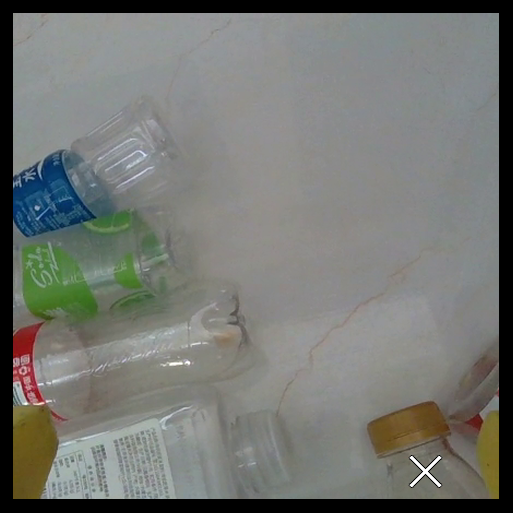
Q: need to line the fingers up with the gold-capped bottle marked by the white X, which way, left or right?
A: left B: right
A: B
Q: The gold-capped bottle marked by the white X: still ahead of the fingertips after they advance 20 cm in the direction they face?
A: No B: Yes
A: A
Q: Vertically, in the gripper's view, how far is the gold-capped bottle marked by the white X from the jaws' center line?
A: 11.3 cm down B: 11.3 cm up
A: A
